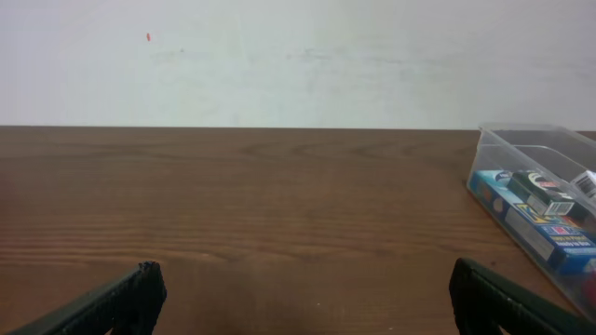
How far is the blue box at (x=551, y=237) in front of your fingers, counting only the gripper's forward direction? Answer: The blue box at (x=551, y=237) lies ahead of the gripper tips, along the gripper axis, by 18 cm.
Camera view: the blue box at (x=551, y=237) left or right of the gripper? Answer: The blue box at (x=551, y=237) lies to the gripper's right.
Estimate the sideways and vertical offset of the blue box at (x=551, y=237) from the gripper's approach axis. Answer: The alignment correction needed for the blue box at (x=551, y=237) in the tool frame is 27 cm right and 13 cm down.
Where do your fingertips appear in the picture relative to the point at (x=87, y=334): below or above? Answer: The fingertips appear above the point at (x=87, y=334) in the picture.
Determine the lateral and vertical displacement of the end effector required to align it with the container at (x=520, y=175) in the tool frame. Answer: To center the container at (x=520, y=175) on the tool axis, the gripper moves 26 cm right and 9 cm down.
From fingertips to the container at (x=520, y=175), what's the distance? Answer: The gap from the gripper tips to the container at (x=520, y=175) is around 37 cm.
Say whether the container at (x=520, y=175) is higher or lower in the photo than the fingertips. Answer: In the photo, the container at (x=520, y=175) appears higher than the fingertips.
